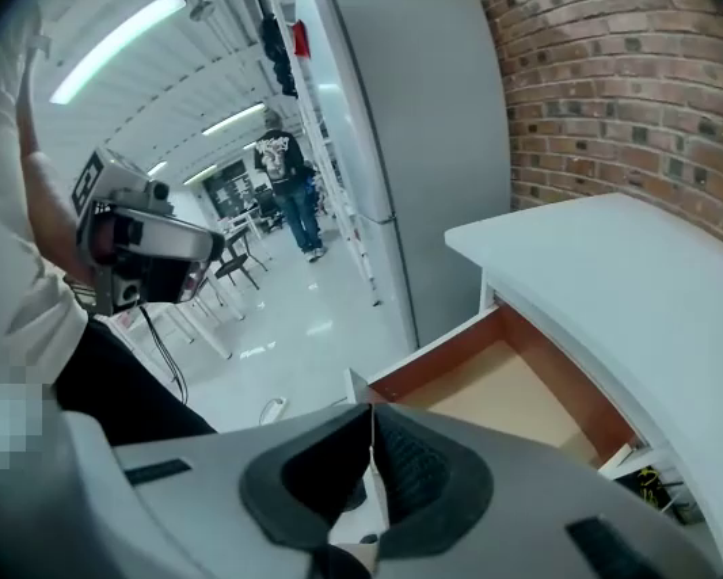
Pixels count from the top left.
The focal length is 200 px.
Along the camera's viewing axis, the spot at x=411, y=265 is 71.4 centimetres out.
The camera is separated from the spot at x=292, y=252 by 291.3 centimetres.
Relative to the camera, the spot at x=392, y=132 sits at a depth of 49.4 centimetres.
From the camera's viewpoint, the closer of the spot at x=510, y=403 and the spot at x=366, y=275 is the spot at x=510, y=403.
The z-distance from the camera to the spot at x=331, y=360 is 113.1 centimetres.
As the crow flies, the spot at x=366, y=275 to the spot at x=471, y=284 is 67.9 centimetres.
From the look of it, the spot at x=471, y=284 is 83.2 centimetres from the camera.
